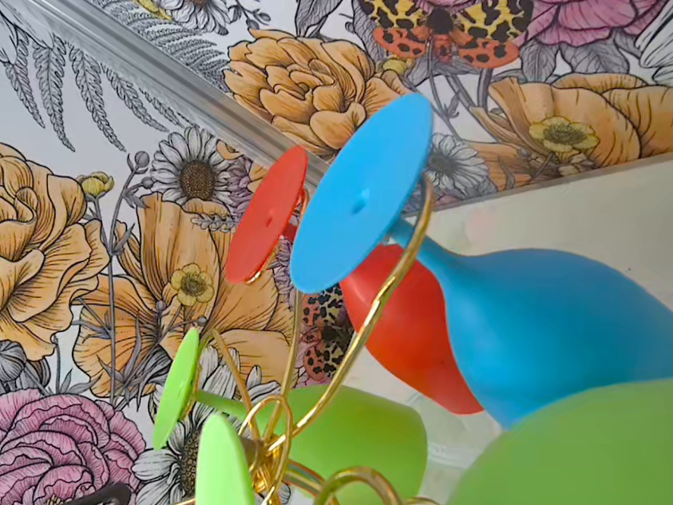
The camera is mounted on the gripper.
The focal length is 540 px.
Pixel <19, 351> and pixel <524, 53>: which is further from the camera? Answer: Pixel <19, 351>.
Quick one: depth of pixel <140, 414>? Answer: About 72.3 cm.
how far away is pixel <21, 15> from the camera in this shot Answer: About 69.3 cm.
